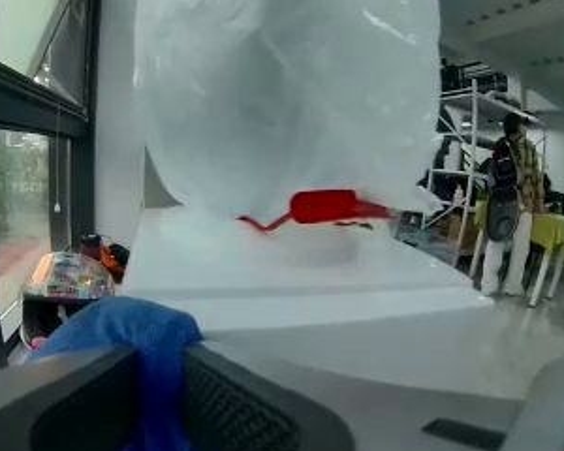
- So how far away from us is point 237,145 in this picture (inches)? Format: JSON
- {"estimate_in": 6.3}
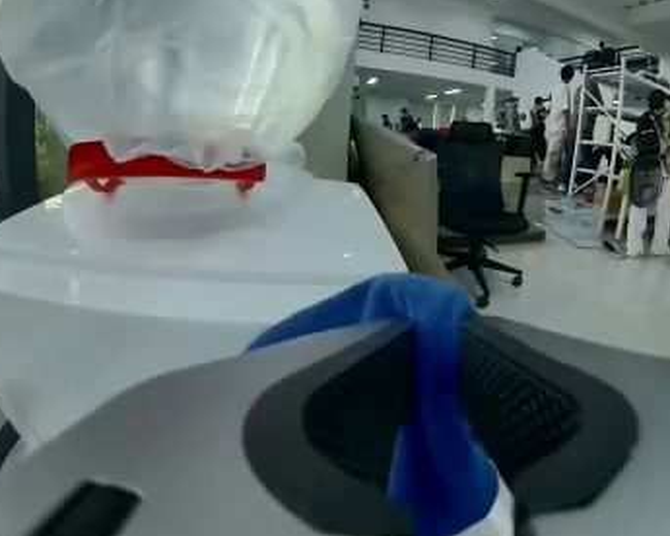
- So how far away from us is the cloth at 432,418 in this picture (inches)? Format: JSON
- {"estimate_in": 4.6}
